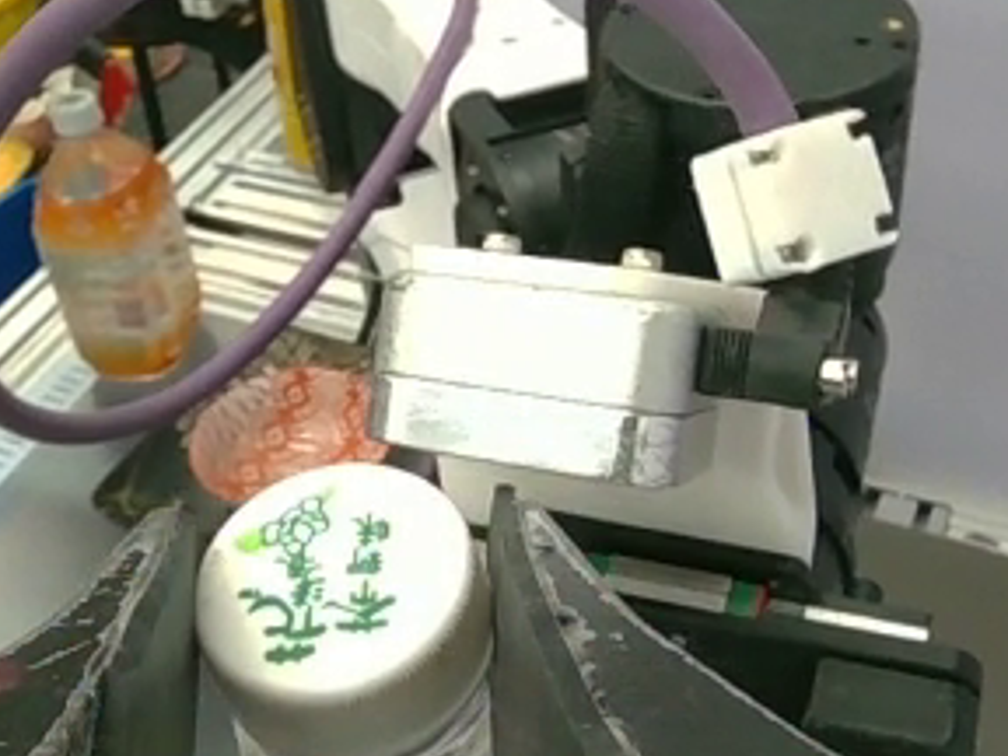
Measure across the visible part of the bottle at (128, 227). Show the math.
Real size ≈ 9.5 cm
Opposite edges: (40, 254), (181, 211)
Size in the image = √((181 - 40)² + (254 - 211)²) = 147 px
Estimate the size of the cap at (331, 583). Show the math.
Real size ≈ 3.0 cm
Opposite edges: (281, 483), (414, 749)
Size in the image = √((414 - 281)² + (749 - 483)²) = 297 px
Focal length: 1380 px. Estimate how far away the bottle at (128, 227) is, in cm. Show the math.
Distance from the camera = focal length × real size / size in the image = 1380 × 9.5 / 147 = 89.2 cm
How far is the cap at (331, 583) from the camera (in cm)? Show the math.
Distance from the camera = focal length × real size / size in the image = 1380 × 3.0 / 297 = 13.9 cm
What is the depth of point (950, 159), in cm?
71.5
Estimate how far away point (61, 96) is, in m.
0.868
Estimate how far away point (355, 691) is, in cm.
12.4
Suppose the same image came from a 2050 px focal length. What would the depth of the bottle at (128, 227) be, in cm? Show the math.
Distance from the camera = focal length × real size / size in the image = 2050 × 9.5 / 147 = 132.5 cm
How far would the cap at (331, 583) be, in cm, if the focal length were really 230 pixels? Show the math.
Distance from the camera = focal length × real size / size in the image = 230 × 3.0 / 297 = 2.3 cm
